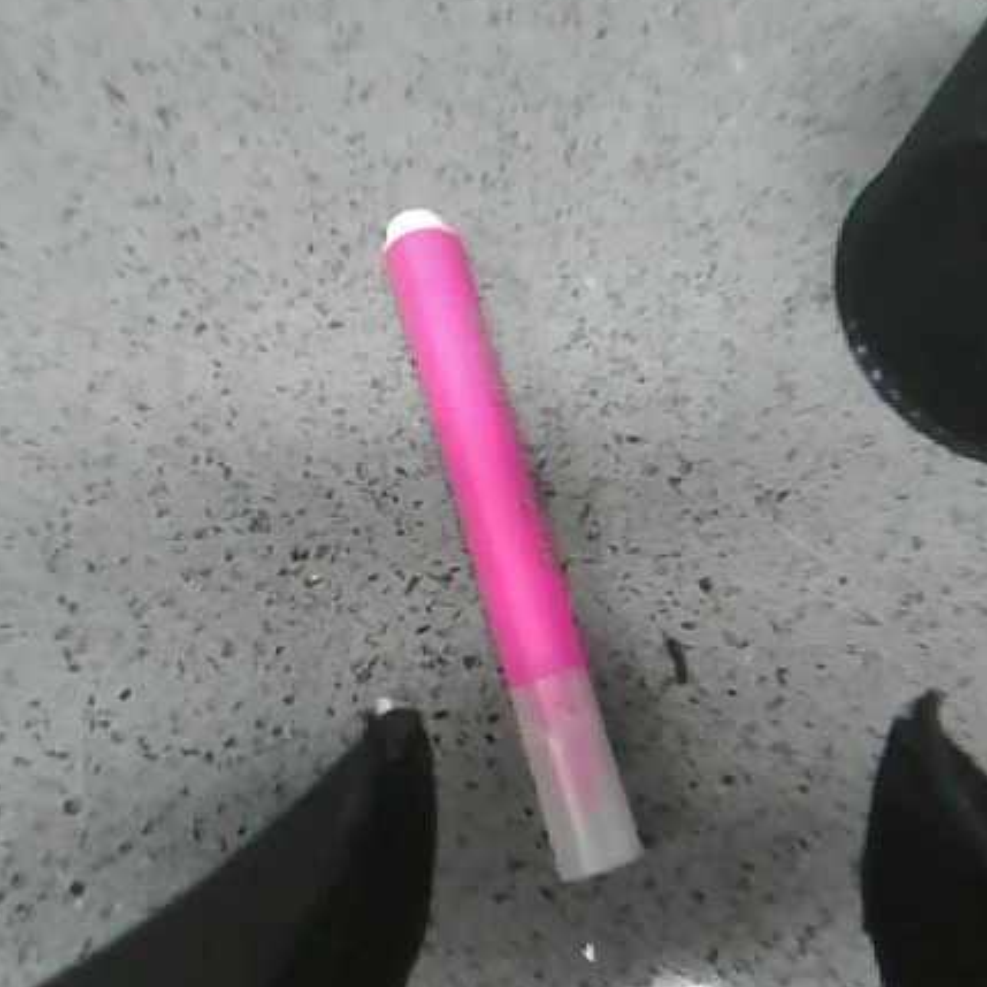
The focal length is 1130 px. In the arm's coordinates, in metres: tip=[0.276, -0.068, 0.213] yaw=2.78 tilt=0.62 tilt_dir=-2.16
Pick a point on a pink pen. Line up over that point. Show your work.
Pink pen: pixel (521, 585)
Spot straight below the gripper: (560, 777)
Gap right in the picture ≈ -0.009 m
Gap up in the picture ≈ 0.034 m
Picture right, in the arm's axes = (cos(yaw), sin(yaw)) = (cos(2.78), sin(2.78)) = (-0.935, 0.354)
Picture up, in the arm's axes = (-sin(yaw), cos(yaw)) = (-0.354, -0.935)
Move = gap right * picture right + gap up * picture up = -0.009 * (-0.935, 0.354) + 0.034 * (-0.354, -0.935) = (-0.004, -0.035) m
Goal = tip + move = (0.276, -0.068) + (-0.004, -0.035) = (0.272, -0.103) m
Length of the move = sqrt((-0.004)^2 + (-0.035)^2) = 0.035 m
Already lined up (within 0.02 m)? 0.035 >= 0.02, so no
